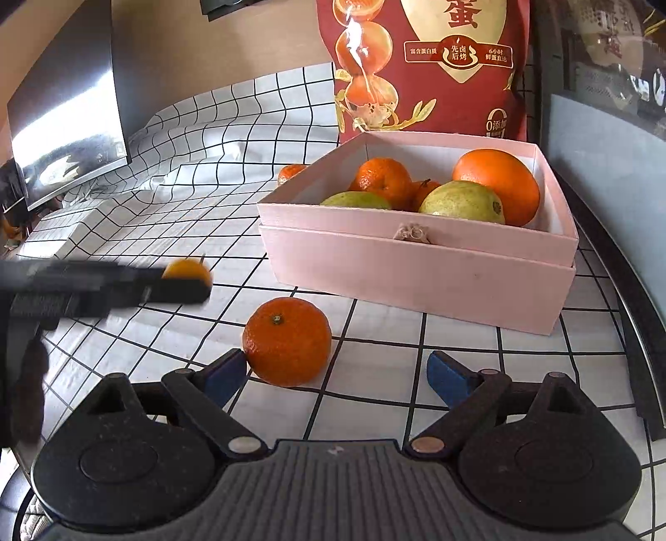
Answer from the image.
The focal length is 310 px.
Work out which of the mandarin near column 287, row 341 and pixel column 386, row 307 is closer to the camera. The mandarin near column 287, row 341.
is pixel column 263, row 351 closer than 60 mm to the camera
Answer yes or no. No.
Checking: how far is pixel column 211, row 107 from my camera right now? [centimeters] Approximately 48.7 cm.
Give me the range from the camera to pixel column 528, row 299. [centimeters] Approximately 14.8 cm.
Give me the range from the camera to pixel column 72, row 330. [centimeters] Approximately 23.3 cm.
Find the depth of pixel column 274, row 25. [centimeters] Approximately 36.5 cm.
